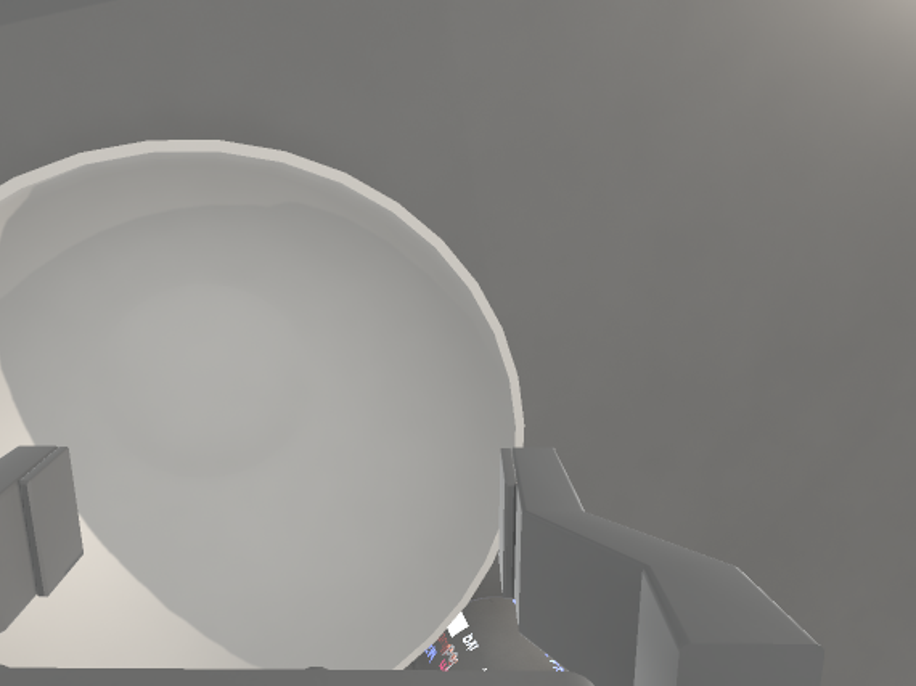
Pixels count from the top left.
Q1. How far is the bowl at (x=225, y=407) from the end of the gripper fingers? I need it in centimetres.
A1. 18.4cm in a straight line.

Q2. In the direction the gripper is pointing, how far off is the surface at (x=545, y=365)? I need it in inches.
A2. 8.3in along the approach axis.

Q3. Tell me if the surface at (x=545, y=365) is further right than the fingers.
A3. Yes

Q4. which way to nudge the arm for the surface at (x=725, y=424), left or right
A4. The surface at (x=725, y=424)? right.

